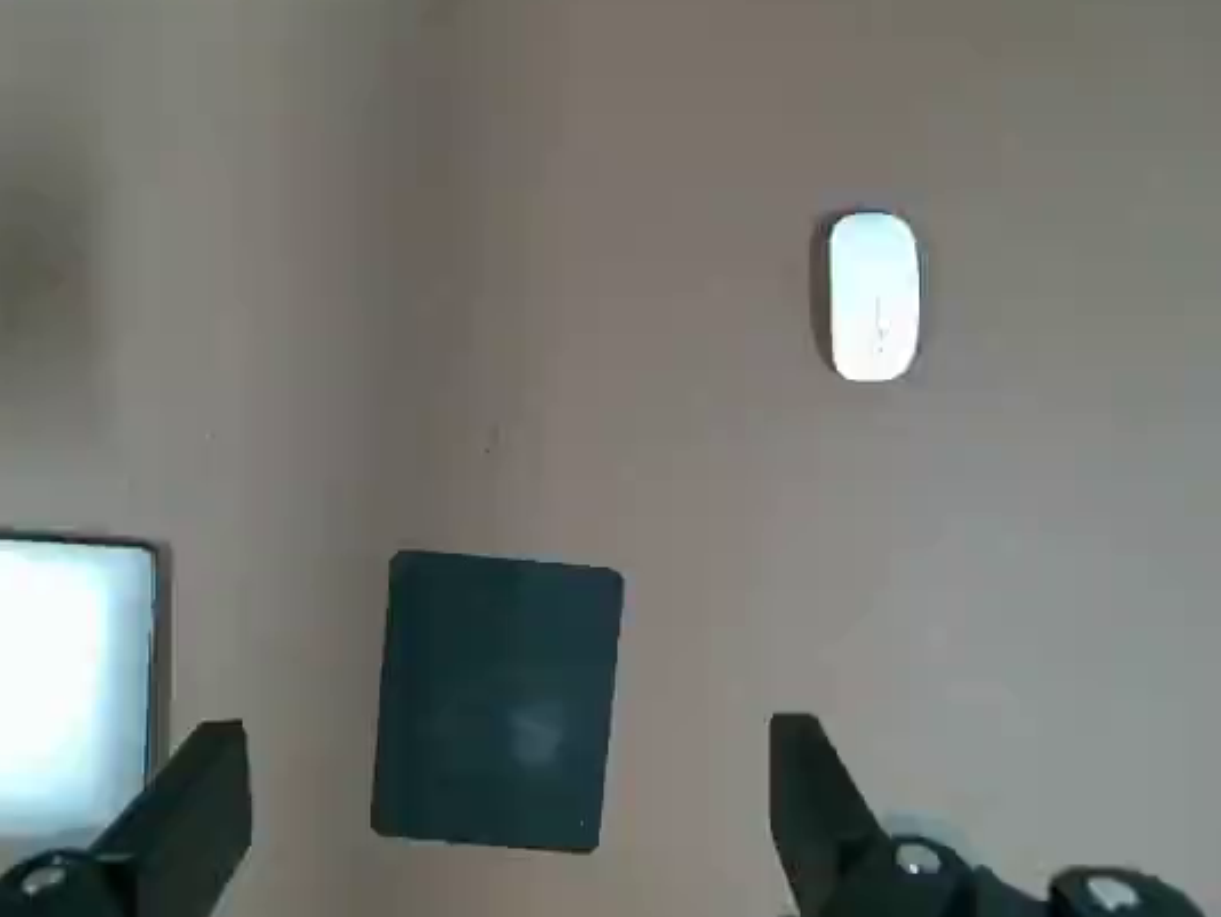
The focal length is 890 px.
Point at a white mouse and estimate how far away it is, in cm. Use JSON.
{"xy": [870, 245], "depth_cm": 59.2}
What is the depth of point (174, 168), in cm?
60.3
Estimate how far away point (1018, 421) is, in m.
0.608
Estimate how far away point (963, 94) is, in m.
0.595
